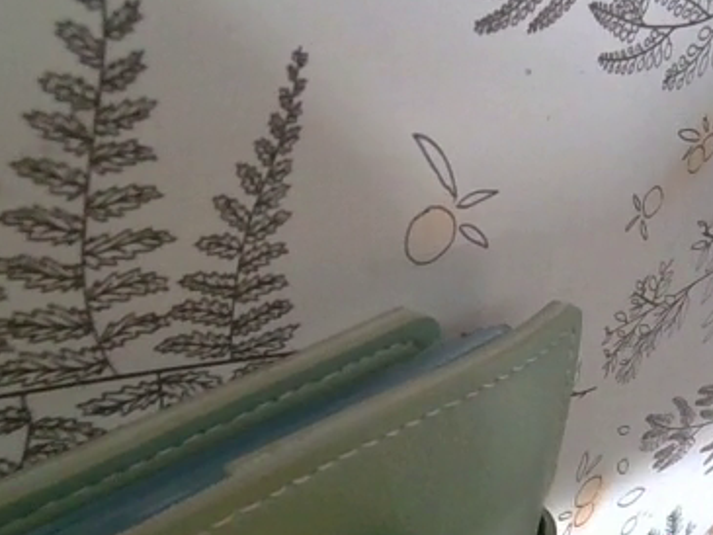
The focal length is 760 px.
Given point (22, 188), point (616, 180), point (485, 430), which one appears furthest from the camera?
point (616, 180)

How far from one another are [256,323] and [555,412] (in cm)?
4.6

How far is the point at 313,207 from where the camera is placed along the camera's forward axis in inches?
3.27

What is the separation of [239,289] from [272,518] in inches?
0.93

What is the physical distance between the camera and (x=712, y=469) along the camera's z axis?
0.661ft

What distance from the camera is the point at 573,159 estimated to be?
0.11 m

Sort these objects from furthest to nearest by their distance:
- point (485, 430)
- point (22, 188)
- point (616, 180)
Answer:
point (616, 180), point (485, 430), point (22, 188)

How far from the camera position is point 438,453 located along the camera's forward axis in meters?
0.09

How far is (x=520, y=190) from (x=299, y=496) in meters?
0.05

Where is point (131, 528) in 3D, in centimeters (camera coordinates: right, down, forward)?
(-2.1, 2.4, 7.0)

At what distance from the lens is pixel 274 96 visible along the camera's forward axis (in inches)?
2.96

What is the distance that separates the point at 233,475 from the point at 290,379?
15 mm

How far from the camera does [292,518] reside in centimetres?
7.7

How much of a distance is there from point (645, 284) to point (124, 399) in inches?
3.85

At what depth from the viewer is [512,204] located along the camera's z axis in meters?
0.10

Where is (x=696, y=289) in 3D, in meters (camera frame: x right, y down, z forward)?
(0.069, 0.005, 0.152)

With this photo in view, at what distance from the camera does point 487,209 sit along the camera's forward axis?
0.10 m

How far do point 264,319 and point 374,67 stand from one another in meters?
0.03

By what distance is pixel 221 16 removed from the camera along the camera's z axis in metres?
0.07

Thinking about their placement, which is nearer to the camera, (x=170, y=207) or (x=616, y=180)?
(x=170, y=207)

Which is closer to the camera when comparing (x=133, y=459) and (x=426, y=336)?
(x=133, y=459)

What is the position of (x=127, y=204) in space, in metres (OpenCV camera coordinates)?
(-0.021, -0.006, 0.070)

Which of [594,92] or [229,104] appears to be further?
[594,92]
